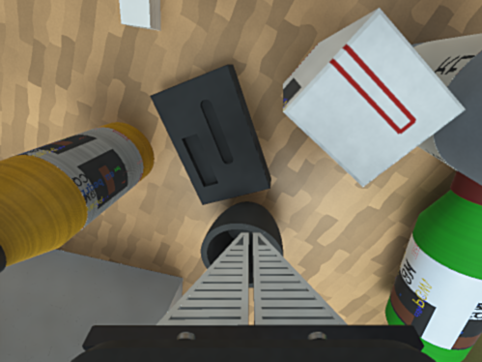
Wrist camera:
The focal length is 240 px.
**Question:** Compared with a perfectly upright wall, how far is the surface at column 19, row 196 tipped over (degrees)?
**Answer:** 21°.

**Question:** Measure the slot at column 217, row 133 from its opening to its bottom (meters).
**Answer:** 0.003 metres.

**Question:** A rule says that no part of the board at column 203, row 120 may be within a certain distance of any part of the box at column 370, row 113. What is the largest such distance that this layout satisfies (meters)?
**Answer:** 0.023 metres.

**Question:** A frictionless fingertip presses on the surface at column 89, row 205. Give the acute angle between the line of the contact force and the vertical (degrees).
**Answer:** 89°.

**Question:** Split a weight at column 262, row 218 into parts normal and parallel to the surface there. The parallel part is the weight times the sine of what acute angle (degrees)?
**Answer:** 83°.

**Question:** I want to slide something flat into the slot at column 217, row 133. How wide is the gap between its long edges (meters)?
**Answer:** 0.007 metres.

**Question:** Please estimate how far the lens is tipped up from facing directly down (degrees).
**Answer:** 28°.

